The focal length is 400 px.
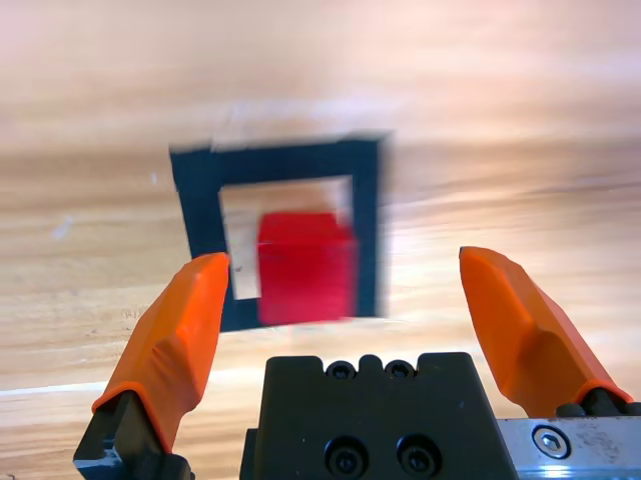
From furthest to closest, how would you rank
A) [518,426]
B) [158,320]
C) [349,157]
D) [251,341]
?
[251,341] > [349,157] > [158,320] > [518,426]

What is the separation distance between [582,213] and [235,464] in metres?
0.267

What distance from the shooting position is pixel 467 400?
72 millimetres

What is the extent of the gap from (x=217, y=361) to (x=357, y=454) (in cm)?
18.2

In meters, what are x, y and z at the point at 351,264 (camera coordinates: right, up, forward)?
(0.017, -0.012, 0.216)

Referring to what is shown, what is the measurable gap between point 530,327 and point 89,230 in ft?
0.644

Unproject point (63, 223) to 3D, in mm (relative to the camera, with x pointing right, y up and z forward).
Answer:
(-127, 10, 193)

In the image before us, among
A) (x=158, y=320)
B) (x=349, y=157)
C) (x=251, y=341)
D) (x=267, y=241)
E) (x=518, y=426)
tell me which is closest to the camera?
(x=518, y=426)

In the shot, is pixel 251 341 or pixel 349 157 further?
pixel 251 341

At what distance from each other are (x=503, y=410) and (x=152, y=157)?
27.1 cm

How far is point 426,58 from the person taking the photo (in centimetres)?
18.0

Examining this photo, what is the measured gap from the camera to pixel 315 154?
0.630 feet

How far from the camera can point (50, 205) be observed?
18.9cm

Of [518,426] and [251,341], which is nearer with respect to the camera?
[518,426]

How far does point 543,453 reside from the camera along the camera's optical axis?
69 mm

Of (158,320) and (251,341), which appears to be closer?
(158,320)

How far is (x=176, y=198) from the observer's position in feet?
0.636

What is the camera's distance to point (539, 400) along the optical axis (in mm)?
98

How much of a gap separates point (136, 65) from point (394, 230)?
145 millimetres

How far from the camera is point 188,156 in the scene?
187mm

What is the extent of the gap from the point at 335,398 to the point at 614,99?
21.5cm

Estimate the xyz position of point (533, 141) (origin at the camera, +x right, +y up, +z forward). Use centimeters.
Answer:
(10.9, 5.2, 20.0)

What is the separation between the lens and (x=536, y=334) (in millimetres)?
96
